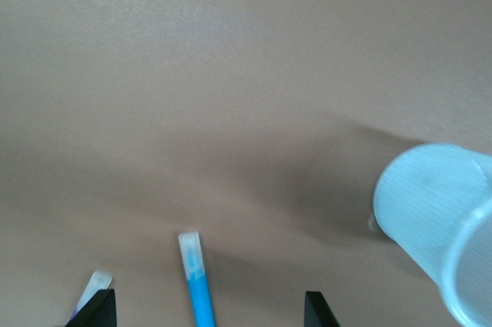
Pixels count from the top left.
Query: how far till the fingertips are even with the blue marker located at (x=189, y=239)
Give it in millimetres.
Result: 78 mm
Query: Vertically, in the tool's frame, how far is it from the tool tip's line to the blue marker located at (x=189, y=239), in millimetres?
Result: 8 mm up
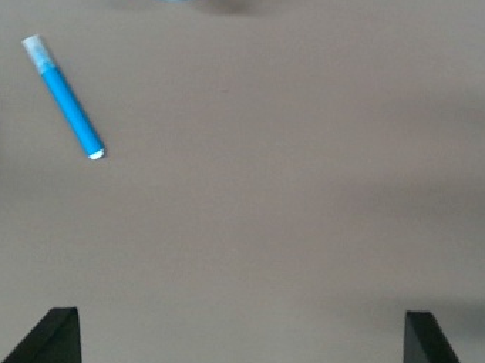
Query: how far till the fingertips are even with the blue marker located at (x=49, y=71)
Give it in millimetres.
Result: 375 mm
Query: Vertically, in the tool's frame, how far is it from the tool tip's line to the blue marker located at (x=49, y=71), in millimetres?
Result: 68 mm up
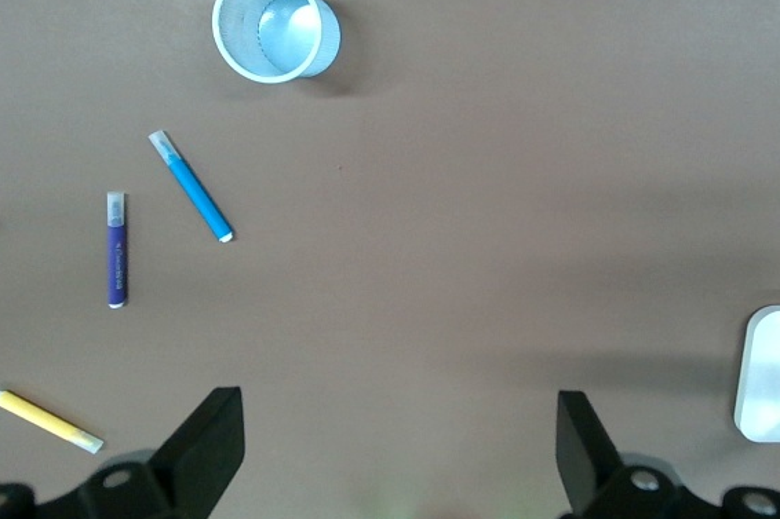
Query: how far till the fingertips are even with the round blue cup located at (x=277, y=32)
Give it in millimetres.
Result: 380 mm
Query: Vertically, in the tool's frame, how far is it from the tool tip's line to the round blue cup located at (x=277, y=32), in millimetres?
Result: 191 mm up
